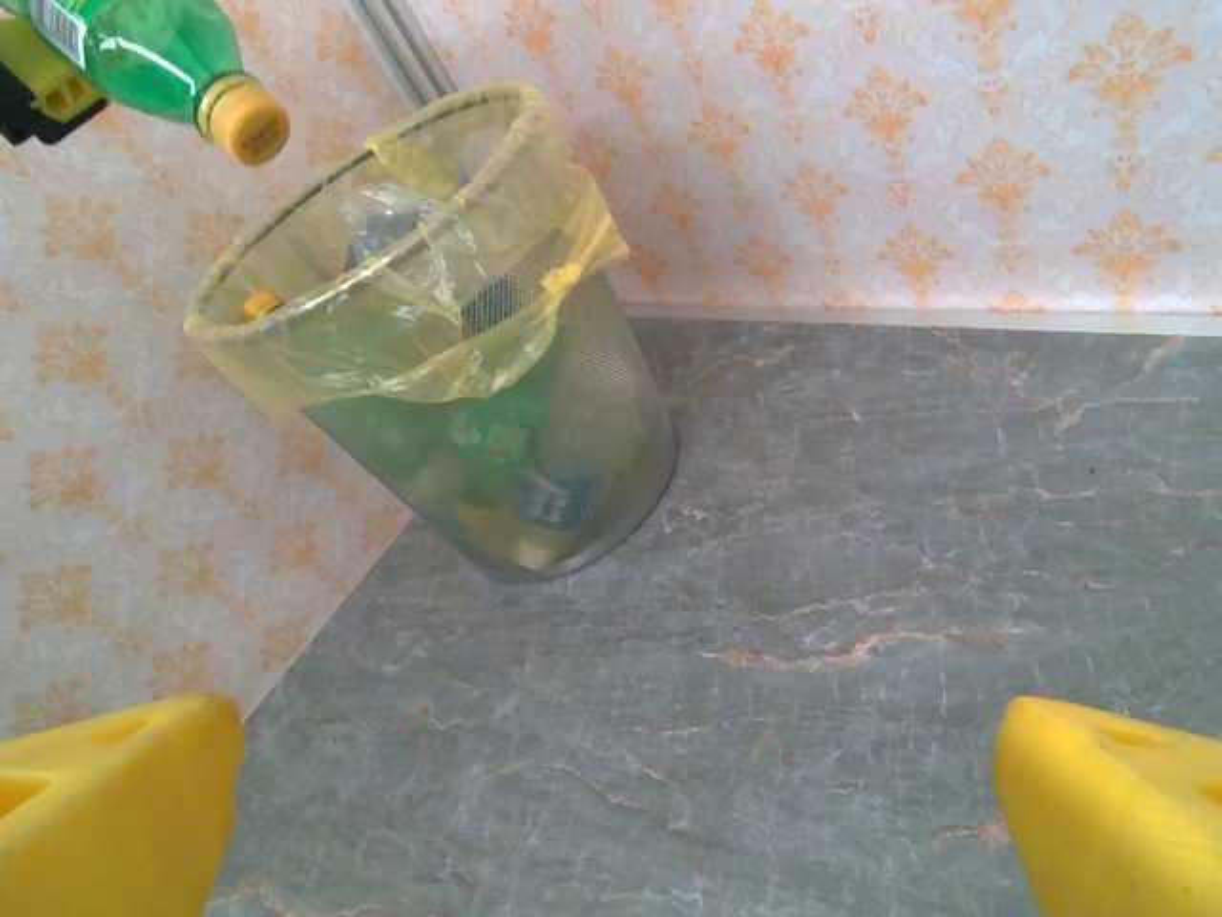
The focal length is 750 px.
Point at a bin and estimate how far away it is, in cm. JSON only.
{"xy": [426, 306], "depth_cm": 38.7}
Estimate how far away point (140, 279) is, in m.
0.587
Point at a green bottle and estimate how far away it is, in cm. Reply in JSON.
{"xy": [163, 58], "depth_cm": 28.7}
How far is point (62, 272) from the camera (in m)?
0.549
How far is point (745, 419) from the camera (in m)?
0.604
